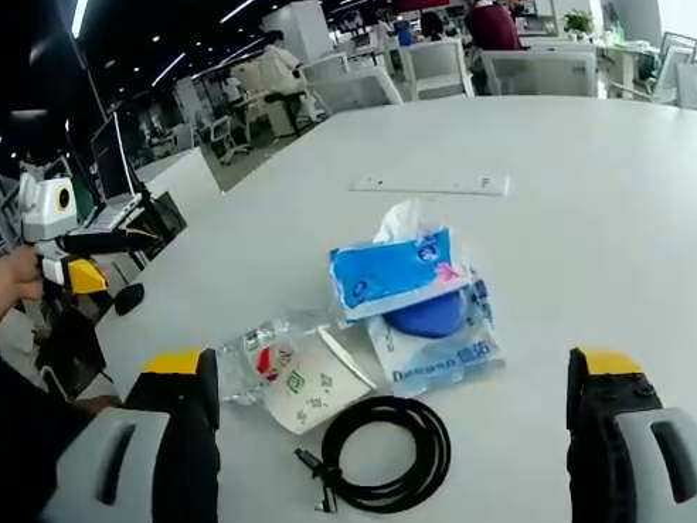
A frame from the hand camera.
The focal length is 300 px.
1. If a radar at the camera scanned the scene, which of the blue wet-wipe pack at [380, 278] or the long white power strip would give the longer echo delay?
the long white power strip
2. Scrolling through this picture from its upper end, which of the blue wet-wipe pack or the long white power strip do you come across first?
the long white power strip
3. To approach the blue wet-wipe pack from the side facing the long white power strip, do I come in from the right or left, in the camera view?
right
4. Going by the picture, should the long white power strip be shifted left or right to make it less off-centre?
left
5. To bring the camera into contact with one of the long white power strip or the blue wet-wipe pack, which needs more travel?
the long white power strip
